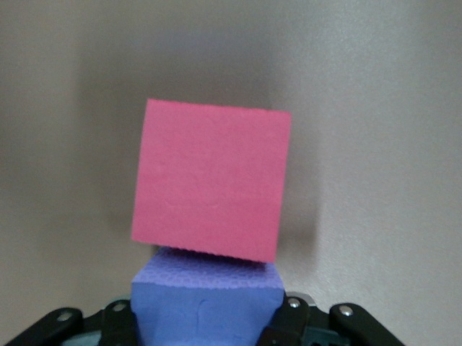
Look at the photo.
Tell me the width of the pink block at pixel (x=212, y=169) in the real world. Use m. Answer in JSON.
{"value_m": 0.057}

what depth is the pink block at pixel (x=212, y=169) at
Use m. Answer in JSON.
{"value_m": 0.107}

